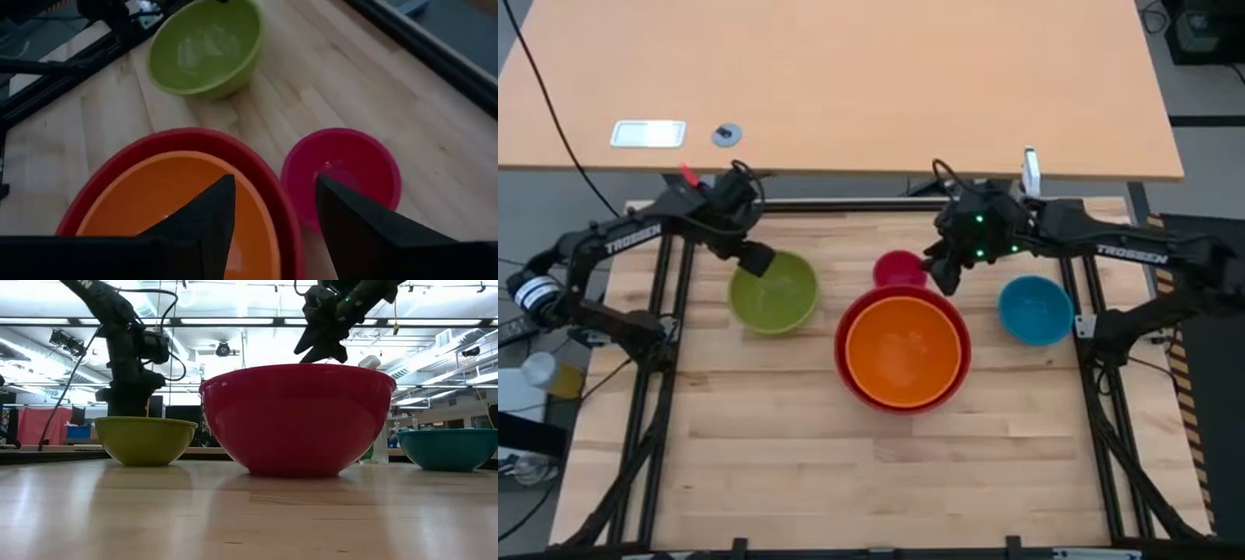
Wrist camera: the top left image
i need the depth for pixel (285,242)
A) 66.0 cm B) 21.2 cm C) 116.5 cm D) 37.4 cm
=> B)
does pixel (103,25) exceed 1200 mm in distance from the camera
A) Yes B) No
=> B)
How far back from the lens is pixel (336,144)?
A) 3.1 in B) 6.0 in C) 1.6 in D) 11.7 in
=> D)
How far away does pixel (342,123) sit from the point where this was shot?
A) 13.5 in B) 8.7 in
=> A)
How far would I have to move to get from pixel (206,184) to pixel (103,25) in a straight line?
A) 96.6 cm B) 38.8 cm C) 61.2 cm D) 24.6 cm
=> C)
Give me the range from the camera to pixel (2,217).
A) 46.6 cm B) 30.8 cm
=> A)
